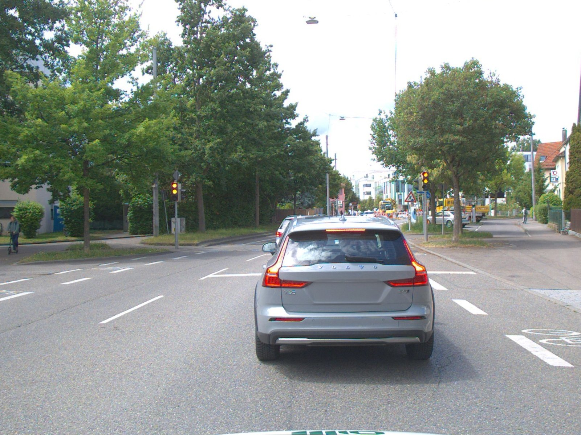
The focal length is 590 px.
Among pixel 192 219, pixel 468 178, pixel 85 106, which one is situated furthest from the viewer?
pixel 192 219

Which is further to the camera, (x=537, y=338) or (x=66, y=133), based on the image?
(x=66, y=133)

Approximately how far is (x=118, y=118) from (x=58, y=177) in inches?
176

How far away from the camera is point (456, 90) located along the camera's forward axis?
874 inches

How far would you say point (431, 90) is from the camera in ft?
77.5

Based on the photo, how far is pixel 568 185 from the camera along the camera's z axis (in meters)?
40.0

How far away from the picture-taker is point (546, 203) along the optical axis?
56893 mm

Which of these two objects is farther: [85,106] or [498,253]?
[85,106]

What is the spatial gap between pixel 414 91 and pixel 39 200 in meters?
27.8

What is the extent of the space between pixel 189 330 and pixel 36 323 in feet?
9.70

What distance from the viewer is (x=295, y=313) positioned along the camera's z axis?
538cm

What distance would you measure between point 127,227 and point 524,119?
1392 inches

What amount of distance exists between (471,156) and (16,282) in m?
19.3

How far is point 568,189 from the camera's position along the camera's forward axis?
1575 inches

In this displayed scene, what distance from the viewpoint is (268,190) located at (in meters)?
54.1

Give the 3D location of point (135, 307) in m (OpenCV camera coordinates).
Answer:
(-2.78, 1.54, 10.62)

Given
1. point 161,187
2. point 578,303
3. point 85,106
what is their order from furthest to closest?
1. point 161,187
2. point 85,106
3. point 578,303

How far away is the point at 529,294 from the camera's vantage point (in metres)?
11.0

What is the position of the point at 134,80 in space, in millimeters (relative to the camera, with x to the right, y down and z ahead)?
(-6660, -5603, 25293)

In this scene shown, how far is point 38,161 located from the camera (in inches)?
878

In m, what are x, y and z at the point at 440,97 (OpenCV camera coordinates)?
(5.76, -4.41, 22.38)

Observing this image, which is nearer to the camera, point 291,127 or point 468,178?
point 468,178

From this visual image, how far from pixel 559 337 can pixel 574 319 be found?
4.81ft
